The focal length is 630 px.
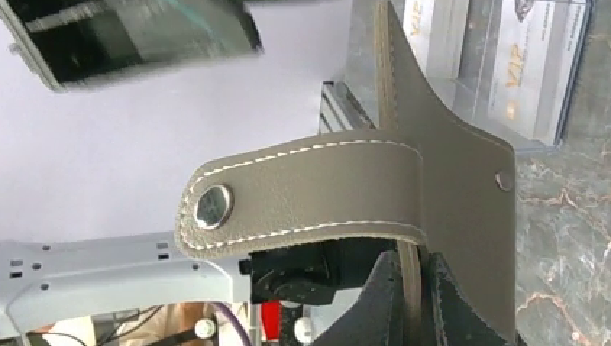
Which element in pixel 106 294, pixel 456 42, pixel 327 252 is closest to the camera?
pixel 456 42

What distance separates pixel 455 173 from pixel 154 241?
0.417 m

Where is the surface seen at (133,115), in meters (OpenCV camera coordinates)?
(-0.203, -0.070, 0.814)

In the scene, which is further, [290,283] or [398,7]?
[398,7]

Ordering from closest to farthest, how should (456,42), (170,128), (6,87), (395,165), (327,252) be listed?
(395,165), (456,42), (327,252), (6,87), (170,128)

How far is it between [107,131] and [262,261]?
14.51 inches

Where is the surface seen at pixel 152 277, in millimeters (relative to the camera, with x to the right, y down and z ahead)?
(-117, 83, 522)

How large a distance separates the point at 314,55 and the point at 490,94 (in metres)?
0.433

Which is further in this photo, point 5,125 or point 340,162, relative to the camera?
point 5,125

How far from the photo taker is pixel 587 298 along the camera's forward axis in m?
0.328

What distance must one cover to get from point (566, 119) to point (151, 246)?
1.146 ft

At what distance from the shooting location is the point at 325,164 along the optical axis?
12.0cm

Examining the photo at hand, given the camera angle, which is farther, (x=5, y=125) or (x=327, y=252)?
(x=5, y=125)

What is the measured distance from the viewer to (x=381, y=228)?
113mm

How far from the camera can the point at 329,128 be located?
834 millimetres

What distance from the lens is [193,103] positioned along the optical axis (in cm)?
82.3

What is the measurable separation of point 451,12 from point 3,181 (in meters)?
0.604

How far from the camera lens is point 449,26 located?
1.464 feet

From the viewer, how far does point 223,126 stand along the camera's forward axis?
84.9 cm

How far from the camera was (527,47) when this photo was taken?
0.351 metres

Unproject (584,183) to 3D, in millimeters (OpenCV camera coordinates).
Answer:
(154, 5, 326)

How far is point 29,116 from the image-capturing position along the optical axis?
78.7 centimetres

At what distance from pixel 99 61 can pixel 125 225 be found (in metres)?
0.687
